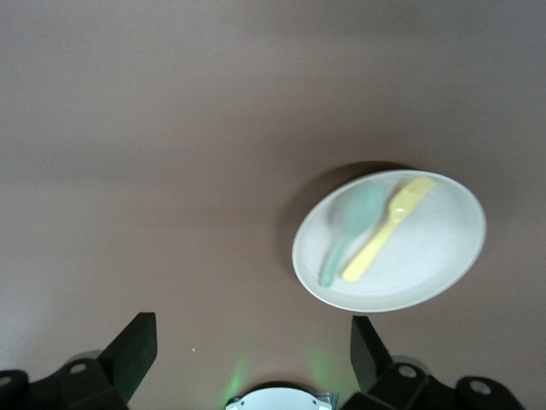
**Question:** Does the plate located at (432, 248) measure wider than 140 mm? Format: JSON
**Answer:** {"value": true}

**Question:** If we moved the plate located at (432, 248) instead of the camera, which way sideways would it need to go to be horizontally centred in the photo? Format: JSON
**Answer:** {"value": "left"}

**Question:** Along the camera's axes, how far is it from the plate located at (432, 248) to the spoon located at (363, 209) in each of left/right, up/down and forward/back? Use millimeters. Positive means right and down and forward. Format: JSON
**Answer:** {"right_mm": -95, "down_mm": -44, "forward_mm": -53}

